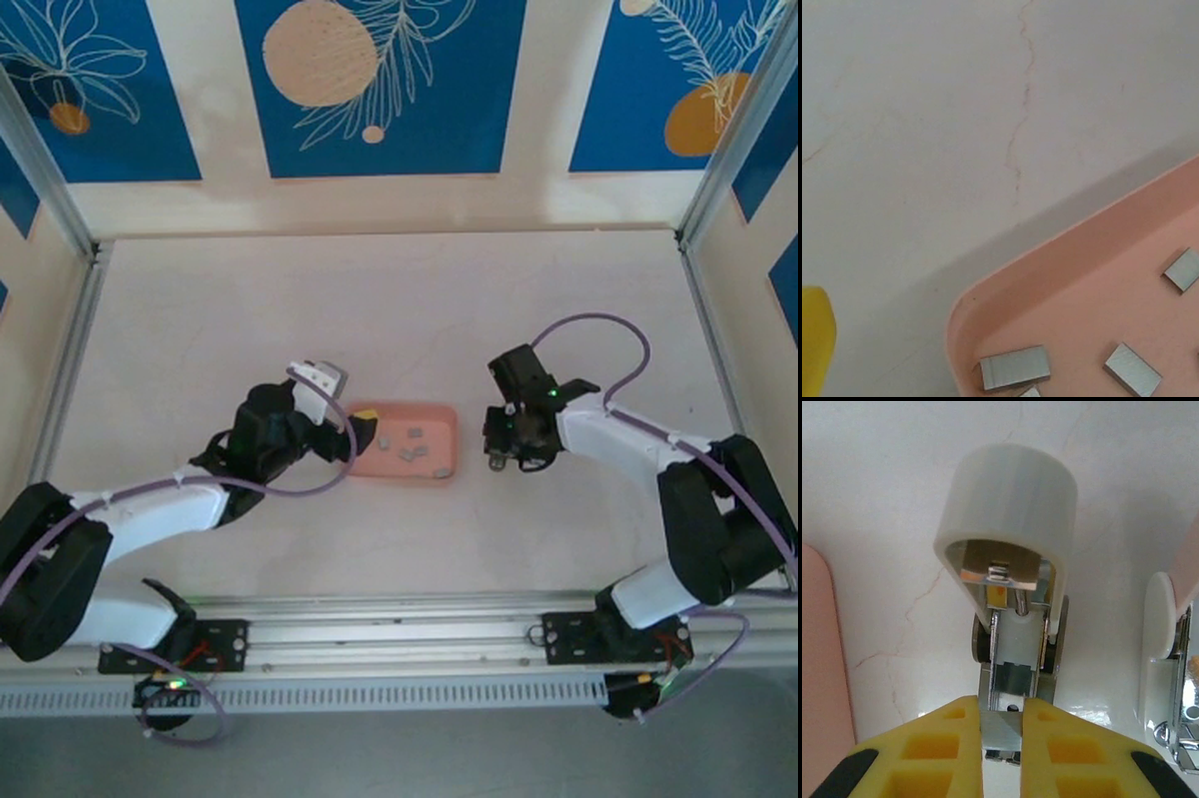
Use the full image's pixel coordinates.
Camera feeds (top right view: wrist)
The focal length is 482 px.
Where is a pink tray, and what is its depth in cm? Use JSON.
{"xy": [1137, 205], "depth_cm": 21.2}
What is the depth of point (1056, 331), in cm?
20.5
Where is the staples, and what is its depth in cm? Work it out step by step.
Pixel: (1135, 372)
Opposite edges: (1122, 385), (1144, 360)
Span in pixels = √((1144 − 1122)² + (385 − 360)²) = 33 px
Actual span ≈ 1.3 cm
Depth = focal length × actual span / span in pixels = 482 × 1.3 / 33 = 19.0 cm
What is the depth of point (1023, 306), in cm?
20.6
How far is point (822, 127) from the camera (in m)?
0.271
